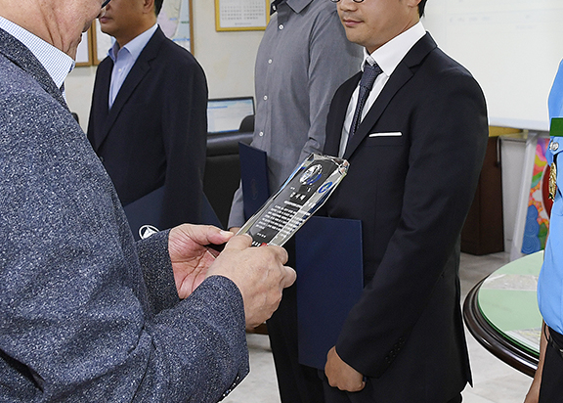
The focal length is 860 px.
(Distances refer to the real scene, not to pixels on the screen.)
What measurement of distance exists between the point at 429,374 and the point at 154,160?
1.29 m

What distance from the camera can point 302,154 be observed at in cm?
243

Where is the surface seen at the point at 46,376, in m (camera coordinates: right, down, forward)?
(-0.23, 0.17, 0.91)

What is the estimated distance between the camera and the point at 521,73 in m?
5.82

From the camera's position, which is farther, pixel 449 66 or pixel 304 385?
pixel 304 385

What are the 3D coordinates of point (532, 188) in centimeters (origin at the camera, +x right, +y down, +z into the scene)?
(167, -9, 565)

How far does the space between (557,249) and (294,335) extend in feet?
3.05

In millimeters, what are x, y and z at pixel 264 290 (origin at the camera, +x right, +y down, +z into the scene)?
(-21, 112, 1107)

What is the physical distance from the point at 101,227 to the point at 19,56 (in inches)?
9.1

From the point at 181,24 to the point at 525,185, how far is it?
9.62ft

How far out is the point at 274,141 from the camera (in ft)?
8.22

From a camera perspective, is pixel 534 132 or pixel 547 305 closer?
pixel 547 305

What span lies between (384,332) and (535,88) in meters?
4.27

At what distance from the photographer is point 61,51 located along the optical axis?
42.3 inches

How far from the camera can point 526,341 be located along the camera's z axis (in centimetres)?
180

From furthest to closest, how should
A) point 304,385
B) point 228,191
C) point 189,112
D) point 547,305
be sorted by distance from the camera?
point 228,191
point 189,112
point 304,385
point 547,305

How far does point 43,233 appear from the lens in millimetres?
881

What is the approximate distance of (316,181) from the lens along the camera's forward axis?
1.38 metres

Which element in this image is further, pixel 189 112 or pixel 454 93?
pixel 189 112

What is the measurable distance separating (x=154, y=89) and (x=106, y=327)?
198cm

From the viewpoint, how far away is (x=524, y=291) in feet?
7.25

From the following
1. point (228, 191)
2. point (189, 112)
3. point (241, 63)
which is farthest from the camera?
point (241, 63)

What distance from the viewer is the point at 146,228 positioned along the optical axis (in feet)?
5.40
